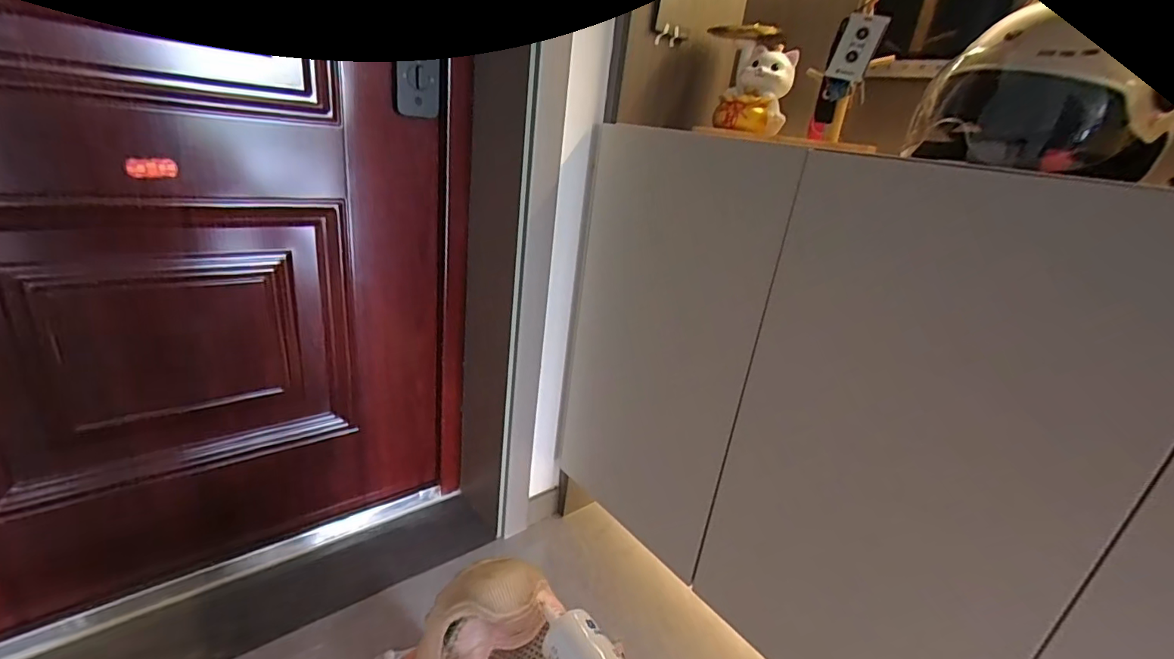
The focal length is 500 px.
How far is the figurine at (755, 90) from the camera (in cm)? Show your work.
Endpoints: (764, 45), (745, 132)
True span ≈ 16.0 cm
Span in the image = √((764 − 745)² + (132 − 45)²) = 89 px
Depth = focal length × true span ÷ span in the image = 500 × 16.0 ÷ 89 = 89.9 cm
